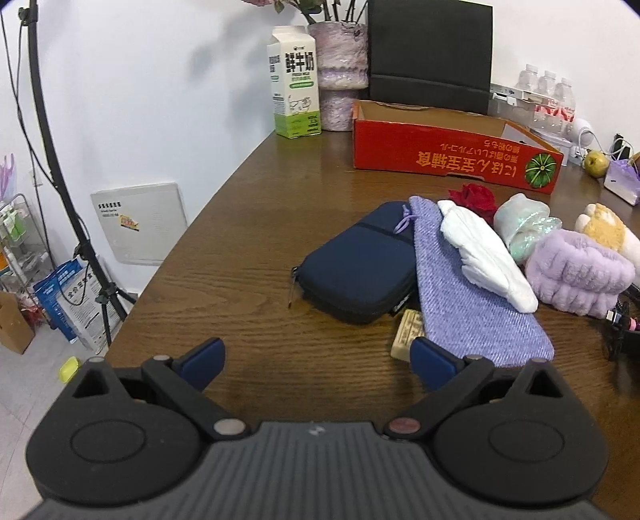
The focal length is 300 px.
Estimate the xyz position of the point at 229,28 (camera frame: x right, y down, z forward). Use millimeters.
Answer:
(-216, -579, 531)

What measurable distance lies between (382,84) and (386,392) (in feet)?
1.863

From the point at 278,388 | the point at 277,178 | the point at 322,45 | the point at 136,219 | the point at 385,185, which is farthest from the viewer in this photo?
the point at 136,219

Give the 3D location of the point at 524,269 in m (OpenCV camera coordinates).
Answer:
(0.176, 0.002, 0.211)

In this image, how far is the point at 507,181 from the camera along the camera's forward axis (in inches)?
14.22

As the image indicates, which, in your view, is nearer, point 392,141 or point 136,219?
point 392,141

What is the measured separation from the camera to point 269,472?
0.045 meters

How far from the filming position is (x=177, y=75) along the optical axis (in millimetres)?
609

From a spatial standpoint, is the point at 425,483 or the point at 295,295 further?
the point at 295,295

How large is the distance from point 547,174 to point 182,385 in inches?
19.53

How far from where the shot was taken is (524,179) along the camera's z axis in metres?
0.353

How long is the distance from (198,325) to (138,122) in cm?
82.1

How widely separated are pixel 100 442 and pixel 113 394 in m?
0.022

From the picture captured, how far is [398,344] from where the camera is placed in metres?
0.161

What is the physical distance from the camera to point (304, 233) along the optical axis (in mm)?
274

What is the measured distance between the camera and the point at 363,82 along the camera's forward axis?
51.0 cm

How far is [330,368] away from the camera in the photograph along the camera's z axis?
0.164 m

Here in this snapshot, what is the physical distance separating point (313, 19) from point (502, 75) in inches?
18.69

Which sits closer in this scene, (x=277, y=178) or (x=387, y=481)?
(x=387, y=481)

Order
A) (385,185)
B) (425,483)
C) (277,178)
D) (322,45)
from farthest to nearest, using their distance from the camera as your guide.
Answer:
(322,45), (277,178), (385,185), (425,483)

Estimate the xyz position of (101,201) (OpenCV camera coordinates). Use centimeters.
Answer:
(-79.1, -23.9, 86.2)

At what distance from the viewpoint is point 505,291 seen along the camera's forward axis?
172 millimetres

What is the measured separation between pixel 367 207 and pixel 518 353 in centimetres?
21.2
